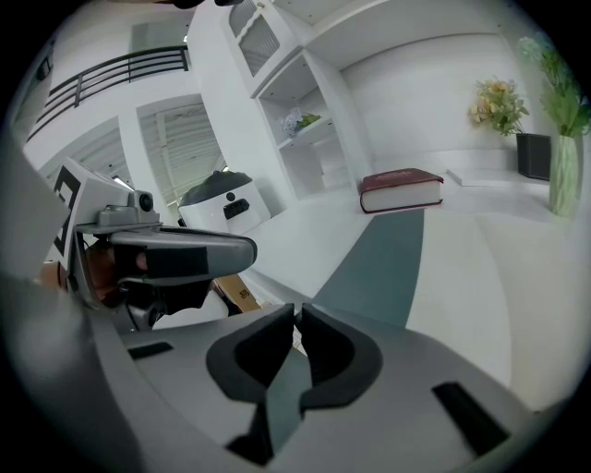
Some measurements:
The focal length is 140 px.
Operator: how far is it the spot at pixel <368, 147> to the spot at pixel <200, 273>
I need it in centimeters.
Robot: 66
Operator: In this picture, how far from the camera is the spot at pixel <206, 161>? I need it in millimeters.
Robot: 3536
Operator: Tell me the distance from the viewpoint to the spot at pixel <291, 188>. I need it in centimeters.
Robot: 58
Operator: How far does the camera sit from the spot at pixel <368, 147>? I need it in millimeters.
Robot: 477
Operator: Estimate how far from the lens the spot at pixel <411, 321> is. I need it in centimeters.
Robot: 9
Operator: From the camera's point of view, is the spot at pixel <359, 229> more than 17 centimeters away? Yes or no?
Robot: yes
